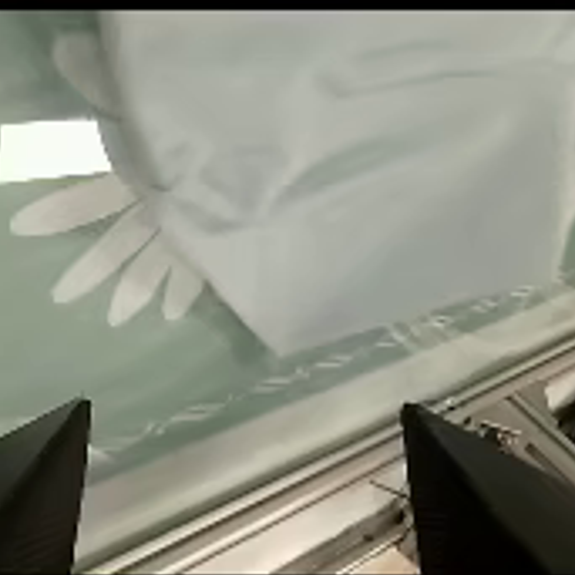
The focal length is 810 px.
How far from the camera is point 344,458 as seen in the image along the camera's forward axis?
15.94 inches

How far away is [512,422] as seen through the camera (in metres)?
0.464

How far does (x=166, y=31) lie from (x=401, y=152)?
10.9cm

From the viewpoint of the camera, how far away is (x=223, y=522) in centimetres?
35.1

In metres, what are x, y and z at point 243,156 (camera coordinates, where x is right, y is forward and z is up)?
(-0.012, 0.218, 0.035)

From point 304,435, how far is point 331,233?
0.127 m

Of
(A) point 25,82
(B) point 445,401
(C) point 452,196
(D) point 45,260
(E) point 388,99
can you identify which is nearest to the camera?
(A) point 25,82

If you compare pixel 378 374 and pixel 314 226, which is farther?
pixel 378 374

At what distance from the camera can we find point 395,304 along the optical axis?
1.101 ft

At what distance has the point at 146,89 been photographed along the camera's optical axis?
18.4 cm

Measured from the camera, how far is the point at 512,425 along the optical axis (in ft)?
1.519

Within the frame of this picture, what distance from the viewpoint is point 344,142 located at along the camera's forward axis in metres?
0.244

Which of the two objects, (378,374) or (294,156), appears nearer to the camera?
(294,156)

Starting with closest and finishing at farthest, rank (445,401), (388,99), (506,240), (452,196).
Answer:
(388,99) → (452,196) → (506,240) → (445,401)

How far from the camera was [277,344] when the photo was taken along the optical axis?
0.293 m

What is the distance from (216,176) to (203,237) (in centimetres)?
2.1

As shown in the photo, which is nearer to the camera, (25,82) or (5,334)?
(25,82)

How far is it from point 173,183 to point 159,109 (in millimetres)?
23

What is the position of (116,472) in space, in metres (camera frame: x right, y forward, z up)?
(-0.060, 0.279, -0.065)

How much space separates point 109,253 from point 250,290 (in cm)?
6.2

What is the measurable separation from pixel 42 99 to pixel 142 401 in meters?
0.122

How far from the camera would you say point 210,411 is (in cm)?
29.5

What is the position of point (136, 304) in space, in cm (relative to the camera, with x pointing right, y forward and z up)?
(-4.3, 22.9, -0.5)
